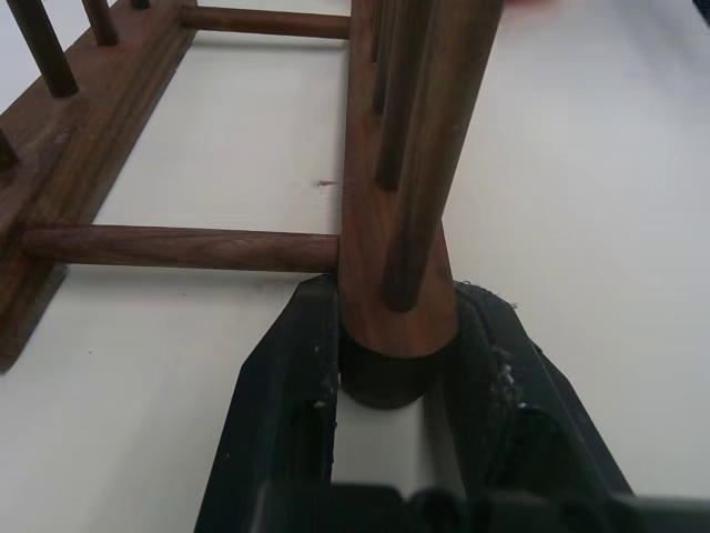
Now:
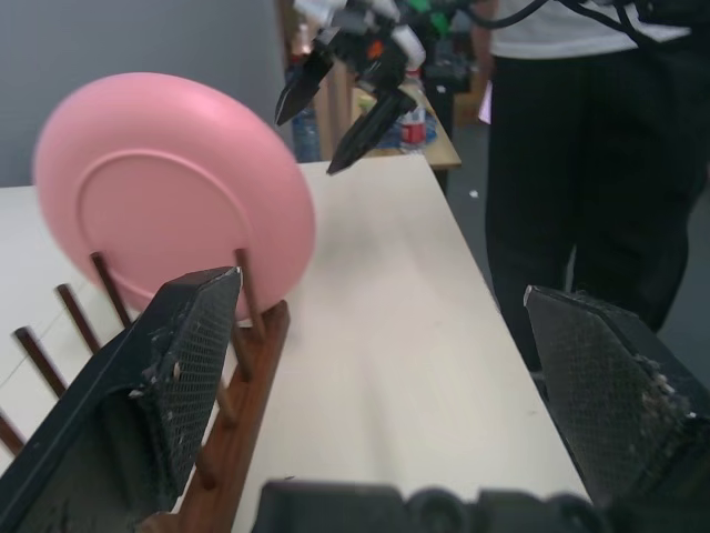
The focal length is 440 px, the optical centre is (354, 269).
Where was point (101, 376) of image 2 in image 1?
on the gripper
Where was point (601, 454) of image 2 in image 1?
on the gripper
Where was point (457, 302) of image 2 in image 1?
[633, 52]
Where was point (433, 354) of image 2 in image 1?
[578, 106]
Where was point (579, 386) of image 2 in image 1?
on the gripper
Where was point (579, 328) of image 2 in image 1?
on the gripper
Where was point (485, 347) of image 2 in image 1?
[677, 114]
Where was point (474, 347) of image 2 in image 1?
[656, 110]
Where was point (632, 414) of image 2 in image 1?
on the gripper
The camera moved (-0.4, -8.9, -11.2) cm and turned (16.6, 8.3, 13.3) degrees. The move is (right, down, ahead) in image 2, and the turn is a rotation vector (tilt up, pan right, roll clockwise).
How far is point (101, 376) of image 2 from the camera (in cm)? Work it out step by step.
Same point in image 1: it moves with the camera, so can't triangulate
Depth by eye ≈ 6.1 cm
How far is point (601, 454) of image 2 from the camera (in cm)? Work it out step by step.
Same point in image 1: it moves with the camera, so can't triangulate
Depth by eye ≈ 7.4 cm
